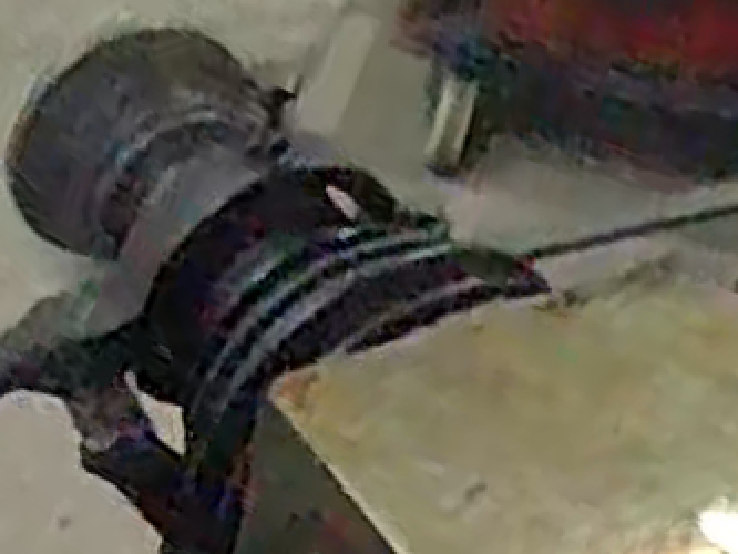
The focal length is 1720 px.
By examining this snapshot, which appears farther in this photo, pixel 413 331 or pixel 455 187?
pixel 455 187

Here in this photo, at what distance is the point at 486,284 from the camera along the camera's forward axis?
1.730ft

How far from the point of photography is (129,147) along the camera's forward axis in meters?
0.659

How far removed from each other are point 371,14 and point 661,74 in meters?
0.426

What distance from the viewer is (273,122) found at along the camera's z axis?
60.1cm

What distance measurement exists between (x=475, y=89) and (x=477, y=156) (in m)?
0.100

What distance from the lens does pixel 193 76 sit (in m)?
0.667

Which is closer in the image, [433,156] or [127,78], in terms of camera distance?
[127,78]

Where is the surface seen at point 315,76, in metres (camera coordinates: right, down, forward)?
(-0.078, -0.291, 2.498)

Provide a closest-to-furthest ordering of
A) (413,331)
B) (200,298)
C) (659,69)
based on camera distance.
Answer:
(413,331) → (200,298) → (659,69)

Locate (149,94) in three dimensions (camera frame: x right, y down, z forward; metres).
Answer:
(-0.084, -0.070, 0.658)

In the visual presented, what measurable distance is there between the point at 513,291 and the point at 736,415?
0.078 meters

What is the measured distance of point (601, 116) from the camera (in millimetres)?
2529

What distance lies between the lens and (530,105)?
98.73 inches

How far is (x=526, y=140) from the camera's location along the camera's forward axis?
252.5cm

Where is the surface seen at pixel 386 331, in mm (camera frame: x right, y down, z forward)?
(5, 16, 510)

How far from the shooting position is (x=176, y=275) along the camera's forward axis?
1.971 feet

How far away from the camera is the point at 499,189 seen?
8.405 feet

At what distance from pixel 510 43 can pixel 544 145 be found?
156mm

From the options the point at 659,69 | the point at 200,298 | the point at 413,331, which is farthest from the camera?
the point at 659,69

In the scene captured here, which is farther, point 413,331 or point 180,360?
point 180,360

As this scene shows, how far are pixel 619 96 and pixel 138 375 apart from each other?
73.21 inches

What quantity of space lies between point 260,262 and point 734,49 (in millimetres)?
1858
